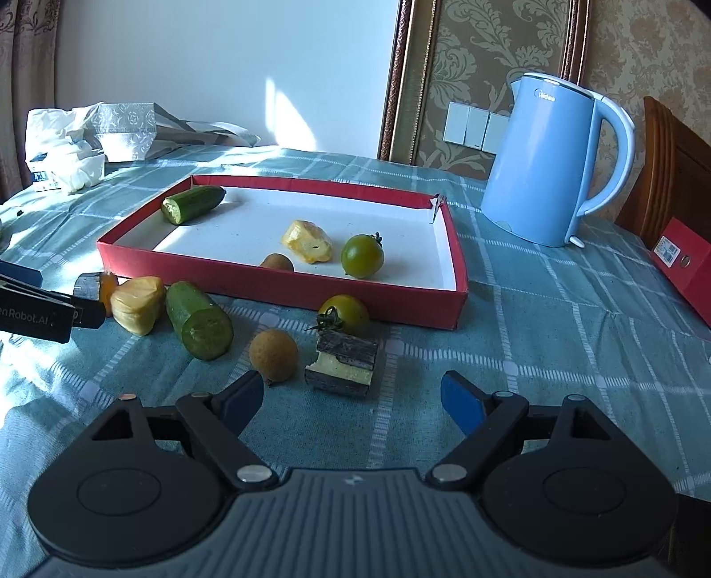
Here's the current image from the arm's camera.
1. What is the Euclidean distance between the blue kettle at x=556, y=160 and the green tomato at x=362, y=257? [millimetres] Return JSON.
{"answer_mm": 308}
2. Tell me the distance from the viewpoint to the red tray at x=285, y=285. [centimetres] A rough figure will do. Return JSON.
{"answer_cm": 23}
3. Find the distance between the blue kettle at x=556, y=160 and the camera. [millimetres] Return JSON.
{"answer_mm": 350}
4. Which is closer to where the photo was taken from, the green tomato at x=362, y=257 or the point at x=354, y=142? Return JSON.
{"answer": "green tomato at x=362, y=257"}
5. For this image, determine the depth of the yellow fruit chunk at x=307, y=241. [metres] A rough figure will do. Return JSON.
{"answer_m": 0.28}
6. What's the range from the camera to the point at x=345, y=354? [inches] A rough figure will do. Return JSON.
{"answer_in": 7}
